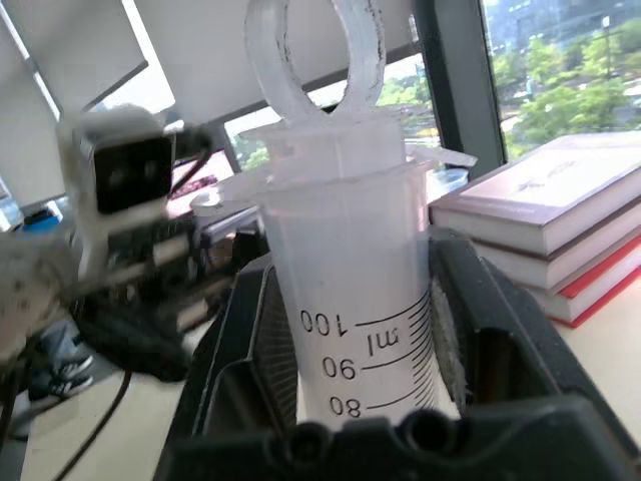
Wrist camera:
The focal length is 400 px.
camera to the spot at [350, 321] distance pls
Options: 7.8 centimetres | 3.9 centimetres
7.8 centimetres
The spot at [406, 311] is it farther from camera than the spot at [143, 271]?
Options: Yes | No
No
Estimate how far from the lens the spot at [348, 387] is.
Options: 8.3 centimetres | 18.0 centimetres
8.3 centimetres
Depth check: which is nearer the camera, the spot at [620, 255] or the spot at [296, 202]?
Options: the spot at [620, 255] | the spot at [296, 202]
the spot at [296, 202]
